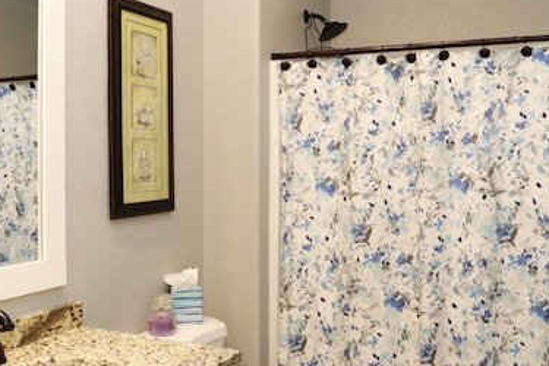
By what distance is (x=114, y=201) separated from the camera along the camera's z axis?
1.95 metres

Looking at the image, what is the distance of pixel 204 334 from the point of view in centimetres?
218

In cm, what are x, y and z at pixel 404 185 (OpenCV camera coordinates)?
(48, 1, 233)

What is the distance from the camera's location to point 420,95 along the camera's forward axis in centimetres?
231

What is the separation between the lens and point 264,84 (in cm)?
247

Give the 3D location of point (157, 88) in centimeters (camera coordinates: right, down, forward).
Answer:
(-42, -34, 216)

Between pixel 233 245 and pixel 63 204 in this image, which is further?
pixel 233 245

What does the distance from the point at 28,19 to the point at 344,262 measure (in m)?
1.45

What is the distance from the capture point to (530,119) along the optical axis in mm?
2184

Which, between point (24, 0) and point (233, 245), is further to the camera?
point (233, 245)

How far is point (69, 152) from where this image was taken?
1772 millimetres

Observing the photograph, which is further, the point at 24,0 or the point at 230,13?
the point at 230,13

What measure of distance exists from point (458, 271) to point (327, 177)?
1.94ft

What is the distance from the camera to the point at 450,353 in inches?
90.3

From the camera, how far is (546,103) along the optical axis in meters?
2.17

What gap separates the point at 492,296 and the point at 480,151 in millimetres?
514

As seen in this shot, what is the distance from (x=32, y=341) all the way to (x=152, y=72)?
39.2 inches

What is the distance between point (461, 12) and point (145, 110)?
1.75m

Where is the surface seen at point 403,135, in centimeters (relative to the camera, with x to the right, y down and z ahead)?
(48, -18, 234)

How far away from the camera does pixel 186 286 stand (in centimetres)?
225

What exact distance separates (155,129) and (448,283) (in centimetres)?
119
